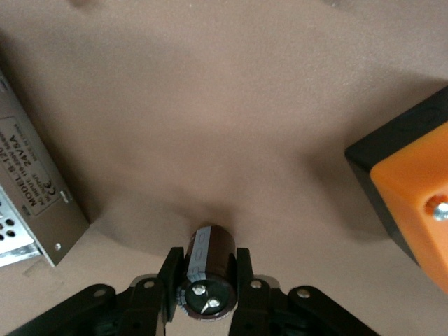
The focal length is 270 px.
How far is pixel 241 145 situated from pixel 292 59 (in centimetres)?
5.0

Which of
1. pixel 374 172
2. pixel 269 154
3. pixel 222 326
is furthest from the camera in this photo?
pixel 222 326

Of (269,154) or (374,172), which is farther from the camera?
(269,154)

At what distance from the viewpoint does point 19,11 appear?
0.125 meters

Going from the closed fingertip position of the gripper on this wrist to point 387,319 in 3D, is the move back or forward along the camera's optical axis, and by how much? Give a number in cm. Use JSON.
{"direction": "forward", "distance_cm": 3.2}

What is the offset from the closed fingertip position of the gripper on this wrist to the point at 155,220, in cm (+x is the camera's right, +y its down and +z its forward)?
(-3.2, -3.2, 0.0)

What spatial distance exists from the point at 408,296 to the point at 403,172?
0.134m

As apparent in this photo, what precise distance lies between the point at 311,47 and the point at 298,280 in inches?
5.66

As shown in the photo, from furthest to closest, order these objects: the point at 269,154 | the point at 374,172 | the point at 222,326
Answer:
the point at 222,326 > the point at 269,154 > the point at 374,172

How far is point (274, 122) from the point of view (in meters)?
0.144

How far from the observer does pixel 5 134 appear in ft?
0.405

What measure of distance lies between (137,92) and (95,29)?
3.3 cm

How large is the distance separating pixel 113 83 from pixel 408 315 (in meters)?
0.247

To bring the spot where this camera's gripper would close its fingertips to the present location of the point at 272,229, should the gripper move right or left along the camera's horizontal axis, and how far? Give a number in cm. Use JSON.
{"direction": "right", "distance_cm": 3.9}

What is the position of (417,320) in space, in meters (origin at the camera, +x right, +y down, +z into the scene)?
(0.140, 0.109, 0.197)

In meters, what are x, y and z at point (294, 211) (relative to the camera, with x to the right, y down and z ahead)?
(0.041, 0.024, 0.163)

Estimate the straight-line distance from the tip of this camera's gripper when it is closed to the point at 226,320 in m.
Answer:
0.058

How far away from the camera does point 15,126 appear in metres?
0.130

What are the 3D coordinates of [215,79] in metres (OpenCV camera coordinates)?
(-0.005, -0.046, 0.136)

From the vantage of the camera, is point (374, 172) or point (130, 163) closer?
point (374, 172)

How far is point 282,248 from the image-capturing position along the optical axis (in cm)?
17.3

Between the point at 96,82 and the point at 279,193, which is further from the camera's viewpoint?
the point at 279,193

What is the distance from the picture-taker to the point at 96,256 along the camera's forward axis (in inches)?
6.81

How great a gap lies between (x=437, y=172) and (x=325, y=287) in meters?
0.120

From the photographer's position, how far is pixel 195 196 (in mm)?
160

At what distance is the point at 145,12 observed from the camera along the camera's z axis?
0.126m

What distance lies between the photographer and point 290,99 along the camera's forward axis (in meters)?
0.140
